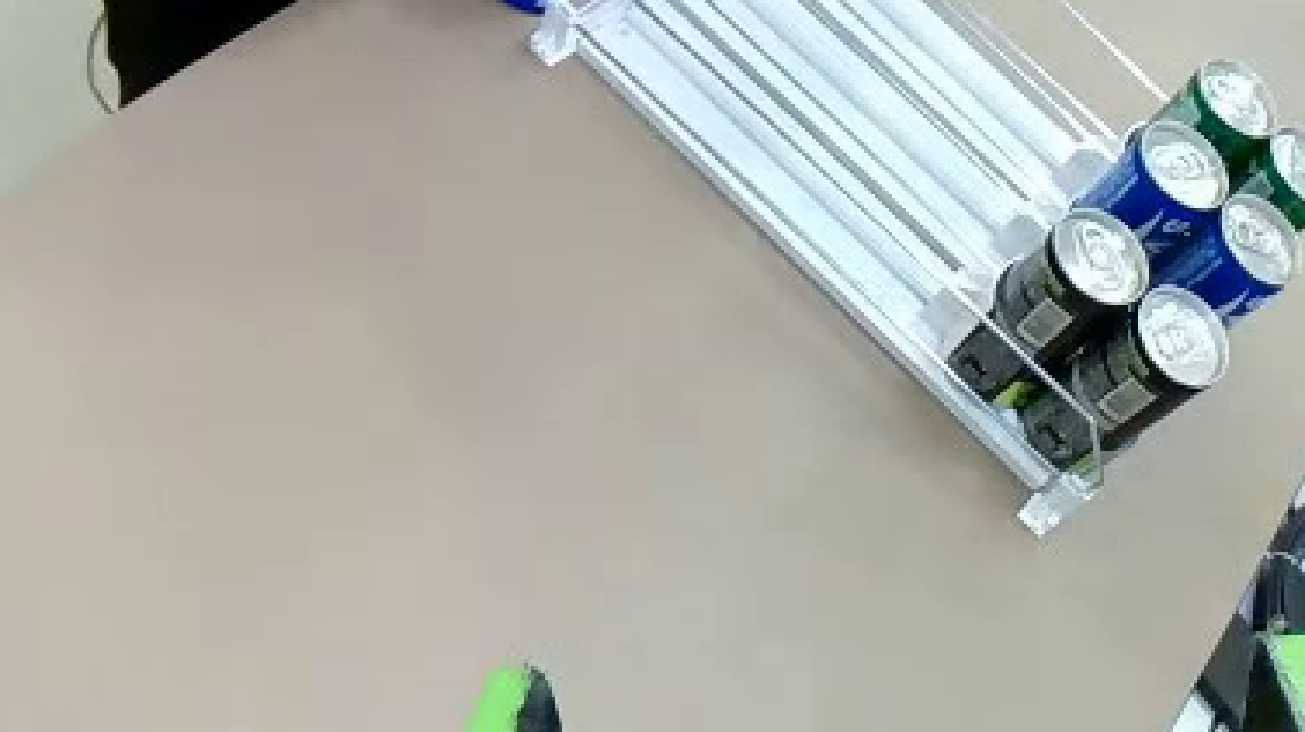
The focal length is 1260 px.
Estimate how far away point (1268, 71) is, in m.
0.908
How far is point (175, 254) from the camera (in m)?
0.534
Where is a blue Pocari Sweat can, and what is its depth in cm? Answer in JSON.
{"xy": [1164, 189], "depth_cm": 59.0}
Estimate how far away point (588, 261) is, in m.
0.615
